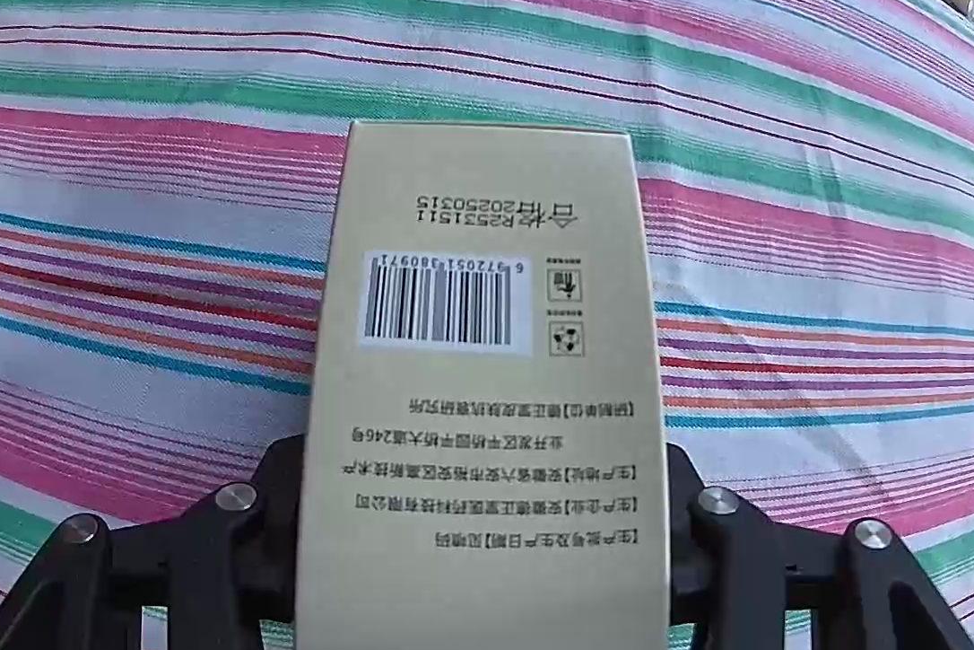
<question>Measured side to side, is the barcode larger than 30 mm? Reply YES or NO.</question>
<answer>NO</answer>
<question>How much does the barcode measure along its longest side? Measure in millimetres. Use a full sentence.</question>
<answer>The estimate for the length of the barcode is 24 mm.</answer>
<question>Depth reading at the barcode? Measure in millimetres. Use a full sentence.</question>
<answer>The barcode sits 81 mm from the camera.</answer>
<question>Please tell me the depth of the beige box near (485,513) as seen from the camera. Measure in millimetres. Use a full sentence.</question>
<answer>From where the picture was taken, the beige box near (485,513) is about 68 mm away.</answer>
